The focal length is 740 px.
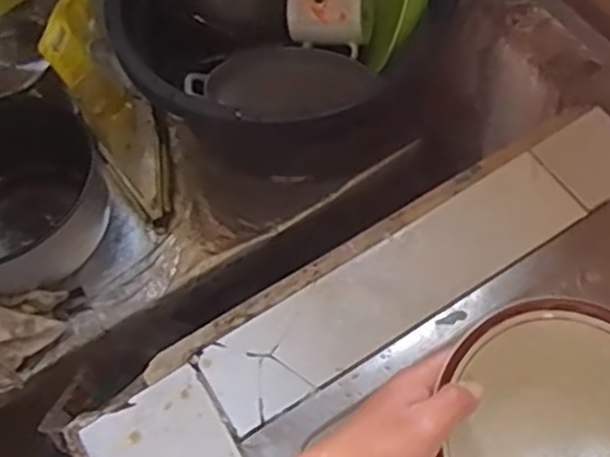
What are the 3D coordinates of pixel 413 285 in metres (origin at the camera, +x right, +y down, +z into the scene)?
(0.105, 0.055, 0.712)

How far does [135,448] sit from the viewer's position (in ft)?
2.207

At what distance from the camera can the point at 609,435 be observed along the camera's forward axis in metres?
0.496

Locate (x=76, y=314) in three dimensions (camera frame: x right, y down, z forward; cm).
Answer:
(-27.9, 10.5, 93.1)

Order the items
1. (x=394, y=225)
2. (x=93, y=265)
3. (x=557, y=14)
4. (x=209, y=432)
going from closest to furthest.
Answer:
(x=209, y=432) → (x=394, y=225) → (x=557, y=14) → (x=93, y=265)

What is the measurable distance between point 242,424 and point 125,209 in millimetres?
423

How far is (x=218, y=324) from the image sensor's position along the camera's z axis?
0.718m

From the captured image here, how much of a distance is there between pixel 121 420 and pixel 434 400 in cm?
35.0

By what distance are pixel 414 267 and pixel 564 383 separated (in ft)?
0.785

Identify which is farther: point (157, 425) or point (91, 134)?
point (91, 134)

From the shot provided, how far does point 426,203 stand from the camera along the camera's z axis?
0.750m

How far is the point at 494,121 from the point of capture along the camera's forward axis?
98.0cm

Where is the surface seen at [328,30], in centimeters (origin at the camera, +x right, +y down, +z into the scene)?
(3.0, -25.3, 94.5)

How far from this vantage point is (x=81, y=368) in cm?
124.2

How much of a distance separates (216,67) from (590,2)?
0.447 metres

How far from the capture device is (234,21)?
969mm

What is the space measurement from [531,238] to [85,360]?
0.812 m

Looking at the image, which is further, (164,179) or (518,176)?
(164,179)

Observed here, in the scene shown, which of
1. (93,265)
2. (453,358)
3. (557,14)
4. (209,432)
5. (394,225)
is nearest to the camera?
(453,358)

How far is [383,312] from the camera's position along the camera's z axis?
703 mm

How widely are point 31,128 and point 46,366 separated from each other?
30.0 centimetres

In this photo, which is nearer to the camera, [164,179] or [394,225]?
[394,225]

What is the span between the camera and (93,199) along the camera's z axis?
88.1 cm
